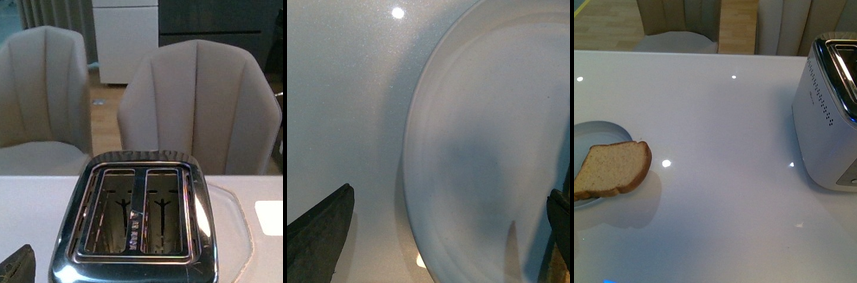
**Question:** the toaster near [134, 230] less than 500 mm from the end effector fingertips
**Answer:** yep

